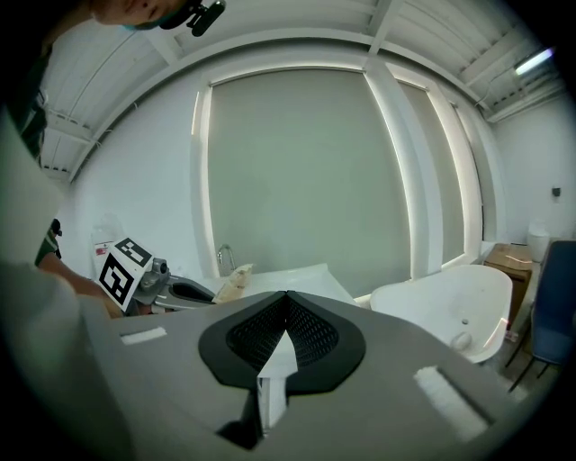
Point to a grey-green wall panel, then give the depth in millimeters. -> x=288, y=172, 891 mm
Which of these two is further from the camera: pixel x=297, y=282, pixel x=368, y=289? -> pixel x=368, y=289
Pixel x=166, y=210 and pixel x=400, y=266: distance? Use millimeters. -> about 1813 mm
